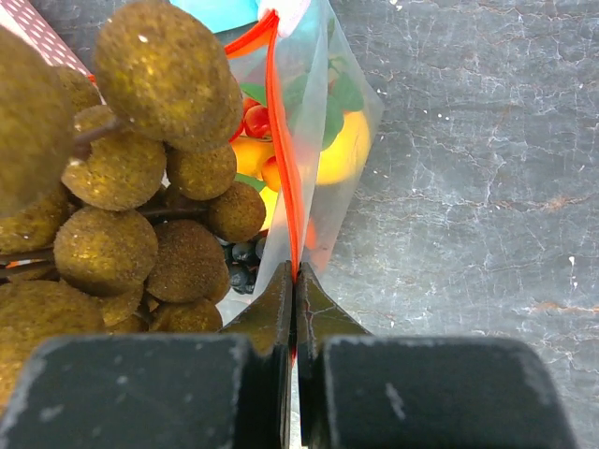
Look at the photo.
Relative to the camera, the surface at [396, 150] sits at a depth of 0.346 m.
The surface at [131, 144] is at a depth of 0.080 m.
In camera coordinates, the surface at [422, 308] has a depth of 0.365 m.
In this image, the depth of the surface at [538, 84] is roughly 0.324 m.
